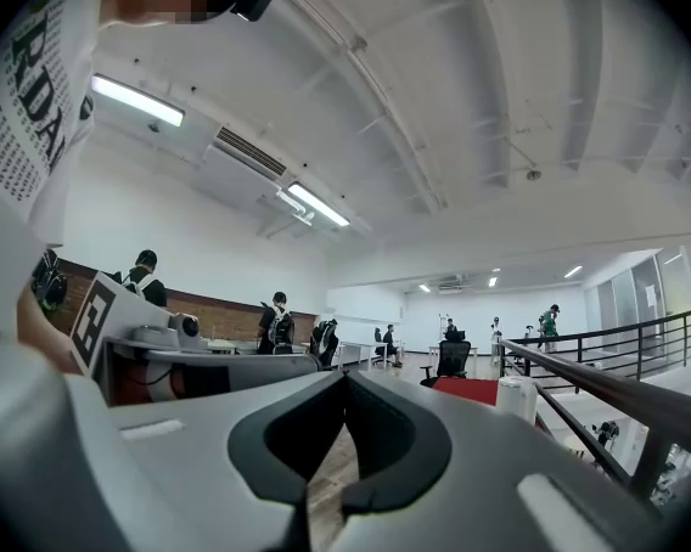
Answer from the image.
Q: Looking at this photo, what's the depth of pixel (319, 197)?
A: About 7.6 ft
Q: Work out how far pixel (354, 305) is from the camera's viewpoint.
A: About 16.0 ft
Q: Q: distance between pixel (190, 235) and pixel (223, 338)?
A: About 5.5 ft
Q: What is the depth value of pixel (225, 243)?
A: About 8.7 ft
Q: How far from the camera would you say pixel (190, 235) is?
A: About 7.3 ft
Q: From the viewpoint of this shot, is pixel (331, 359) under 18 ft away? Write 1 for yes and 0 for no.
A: 1
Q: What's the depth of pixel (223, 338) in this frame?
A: About 8.2 ft
